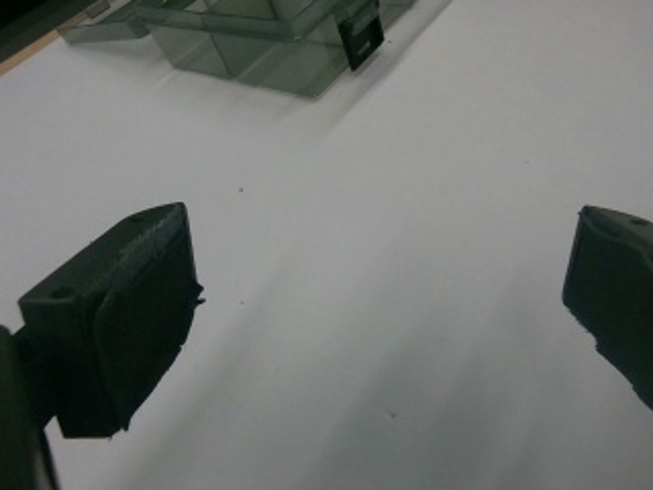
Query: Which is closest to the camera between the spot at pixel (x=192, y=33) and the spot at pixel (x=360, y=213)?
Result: spot at pixel (x=360, y=213)
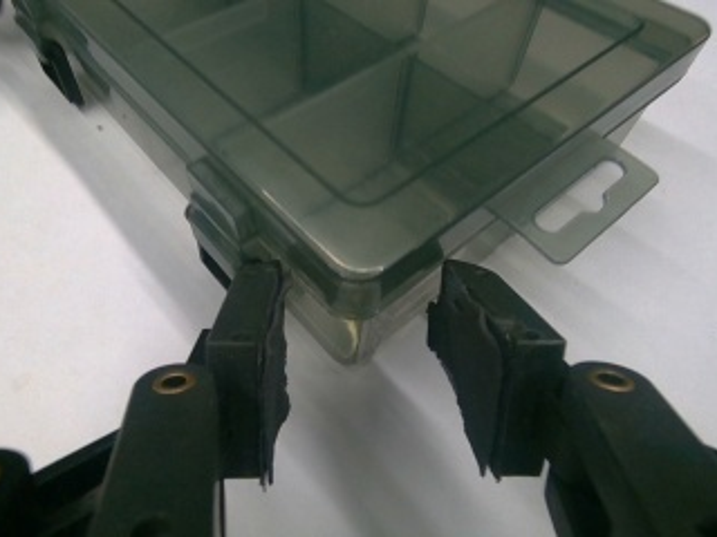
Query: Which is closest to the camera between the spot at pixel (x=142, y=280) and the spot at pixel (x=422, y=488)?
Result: spot at pixel (x=422, y=488)
